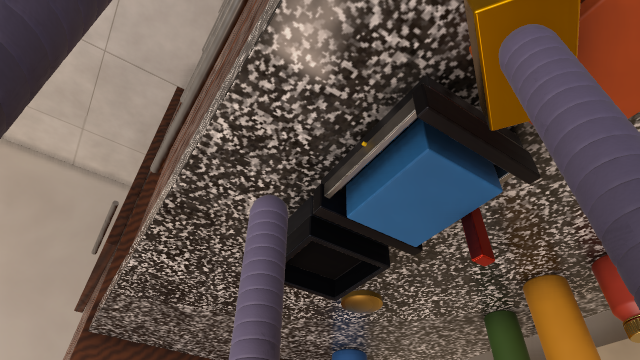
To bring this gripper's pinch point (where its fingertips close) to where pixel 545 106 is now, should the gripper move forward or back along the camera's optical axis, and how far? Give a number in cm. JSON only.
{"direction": "back", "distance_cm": 3.8}

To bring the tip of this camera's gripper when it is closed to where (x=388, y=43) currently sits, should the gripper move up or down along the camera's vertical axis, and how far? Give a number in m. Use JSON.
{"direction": "up", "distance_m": 0.072}

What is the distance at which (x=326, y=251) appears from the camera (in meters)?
0.479

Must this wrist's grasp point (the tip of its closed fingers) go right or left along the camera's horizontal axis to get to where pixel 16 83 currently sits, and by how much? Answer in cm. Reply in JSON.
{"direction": "left", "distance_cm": 3.6}

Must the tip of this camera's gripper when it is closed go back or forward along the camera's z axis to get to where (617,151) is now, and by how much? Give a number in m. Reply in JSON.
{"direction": "back", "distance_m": 0.056}

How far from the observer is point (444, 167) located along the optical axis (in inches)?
12.92

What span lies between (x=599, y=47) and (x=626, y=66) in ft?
0.086

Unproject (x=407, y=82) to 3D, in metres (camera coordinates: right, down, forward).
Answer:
(0.074, -0.082, 0.339)

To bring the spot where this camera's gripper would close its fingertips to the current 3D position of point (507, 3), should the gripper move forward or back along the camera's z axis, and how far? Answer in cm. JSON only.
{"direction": "forward", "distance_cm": 5.9}

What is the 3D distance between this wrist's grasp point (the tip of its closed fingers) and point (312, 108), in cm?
22.8

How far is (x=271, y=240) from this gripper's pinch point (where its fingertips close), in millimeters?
65

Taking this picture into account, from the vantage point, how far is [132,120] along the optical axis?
62.29 inches

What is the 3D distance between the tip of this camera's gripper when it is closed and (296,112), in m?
0.232

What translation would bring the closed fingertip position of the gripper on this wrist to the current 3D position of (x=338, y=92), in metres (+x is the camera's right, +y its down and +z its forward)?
(0.018, -0.042, 0.212)

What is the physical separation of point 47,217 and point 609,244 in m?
1.906

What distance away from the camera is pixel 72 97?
59.34 inches

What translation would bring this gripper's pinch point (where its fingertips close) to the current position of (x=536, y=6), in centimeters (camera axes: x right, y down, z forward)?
(10.8, -5.1, 6.0)

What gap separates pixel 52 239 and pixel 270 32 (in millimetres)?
1643

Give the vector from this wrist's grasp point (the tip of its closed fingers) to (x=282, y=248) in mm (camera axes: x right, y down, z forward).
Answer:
(-13, 62, 23)

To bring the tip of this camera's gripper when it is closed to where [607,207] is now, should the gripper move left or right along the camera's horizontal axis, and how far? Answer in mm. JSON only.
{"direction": "right", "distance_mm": 57}
